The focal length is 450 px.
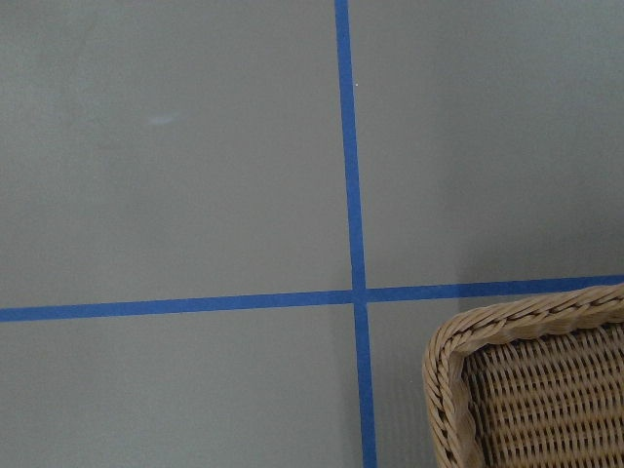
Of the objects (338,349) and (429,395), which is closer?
(429,395)

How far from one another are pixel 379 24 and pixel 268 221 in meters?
0.18

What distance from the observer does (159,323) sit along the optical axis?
0.35 metres

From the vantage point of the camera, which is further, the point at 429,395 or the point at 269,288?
the point at 269,288

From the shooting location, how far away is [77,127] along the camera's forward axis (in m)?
0.36

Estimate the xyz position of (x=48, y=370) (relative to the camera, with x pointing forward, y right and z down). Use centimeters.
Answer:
(34.6, -20.2, 10.3)

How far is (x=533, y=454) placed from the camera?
12.37 inches

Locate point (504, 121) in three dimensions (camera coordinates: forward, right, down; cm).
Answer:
(34.5, 14.7, -8.7)

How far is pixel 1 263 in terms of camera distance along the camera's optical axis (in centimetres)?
35.3

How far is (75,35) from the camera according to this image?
362 millimetres

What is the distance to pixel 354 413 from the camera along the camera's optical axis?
33.3 centimetres

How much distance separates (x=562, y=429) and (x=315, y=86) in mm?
307

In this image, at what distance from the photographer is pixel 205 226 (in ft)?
1.15

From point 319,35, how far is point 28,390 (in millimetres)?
355

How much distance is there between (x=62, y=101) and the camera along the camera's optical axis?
359 mm

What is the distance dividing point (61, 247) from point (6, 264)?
1.83 inches

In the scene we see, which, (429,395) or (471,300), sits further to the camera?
(471,300)

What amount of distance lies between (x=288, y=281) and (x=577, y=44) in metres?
0.29

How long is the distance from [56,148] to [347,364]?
0.28 meters

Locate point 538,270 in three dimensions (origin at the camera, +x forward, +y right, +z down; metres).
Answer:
(0.338, 0.169, 0.026)

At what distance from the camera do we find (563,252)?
33.8cm
